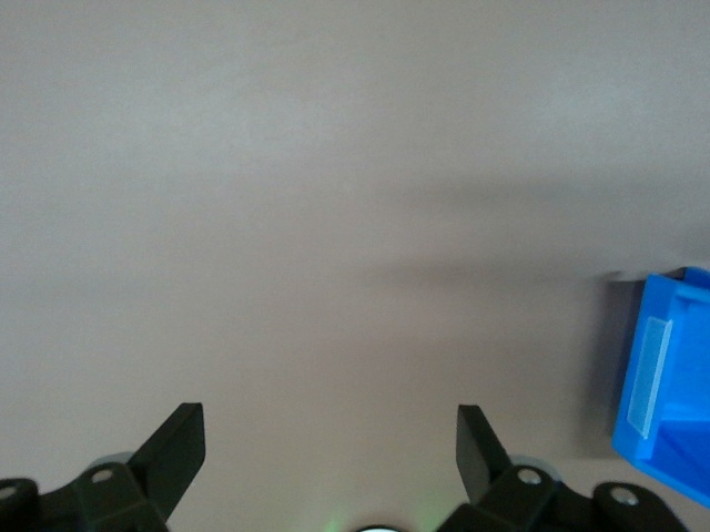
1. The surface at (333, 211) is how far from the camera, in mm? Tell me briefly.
The surface at (333, 211) appears at a camera distance of 515 mm.
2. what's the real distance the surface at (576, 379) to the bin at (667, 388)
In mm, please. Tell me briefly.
The distance from the surface at (576, 379) to the bin at (667, 388) is 100 mm.
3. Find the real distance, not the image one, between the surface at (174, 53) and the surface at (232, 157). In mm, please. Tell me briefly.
Straight-line distance, the surface at (174, 53) to the surface at (232, 157): 126 mm.
